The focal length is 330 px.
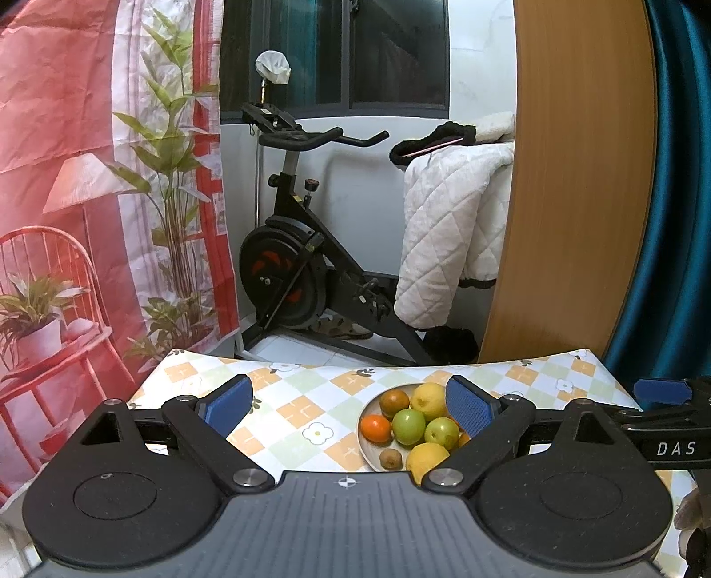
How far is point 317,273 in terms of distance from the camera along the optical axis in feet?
4.226

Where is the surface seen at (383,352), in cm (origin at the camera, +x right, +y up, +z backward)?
(14.8, -21.4, -136.0)

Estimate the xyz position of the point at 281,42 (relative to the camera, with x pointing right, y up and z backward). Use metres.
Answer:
(-0.359, 1.394, -1.366)

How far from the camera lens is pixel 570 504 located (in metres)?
0.041

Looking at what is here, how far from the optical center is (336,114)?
1332mm

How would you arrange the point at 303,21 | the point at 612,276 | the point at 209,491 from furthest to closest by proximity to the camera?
the point at 303,21, the point at 612,276, the point at 209,491

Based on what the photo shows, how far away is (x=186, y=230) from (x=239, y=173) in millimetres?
636

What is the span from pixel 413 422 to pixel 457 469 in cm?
37.5

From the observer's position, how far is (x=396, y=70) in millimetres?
1188

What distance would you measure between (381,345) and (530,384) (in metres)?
0.958

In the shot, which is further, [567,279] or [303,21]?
[303,21]

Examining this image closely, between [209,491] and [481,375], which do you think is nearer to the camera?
[209,491]

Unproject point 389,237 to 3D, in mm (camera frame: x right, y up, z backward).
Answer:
(180, 273, -1403)

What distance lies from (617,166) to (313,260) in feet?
3.467

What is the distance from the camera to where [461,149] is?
2.616 ft

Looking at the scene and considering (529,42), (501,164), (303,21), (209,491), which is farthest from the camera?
(303,21)

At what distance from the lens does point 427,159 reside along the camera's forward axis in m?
0.874

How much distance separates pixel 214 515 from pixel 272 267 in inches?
53.94

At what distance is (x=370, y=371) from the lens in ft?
1.932

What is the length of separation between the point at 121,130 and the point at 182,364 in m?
0.627

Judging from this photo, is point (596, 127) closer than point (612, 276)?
Yes

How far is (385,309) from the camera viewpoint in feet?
3.883

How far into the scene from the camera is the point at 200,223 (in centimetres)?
97.0
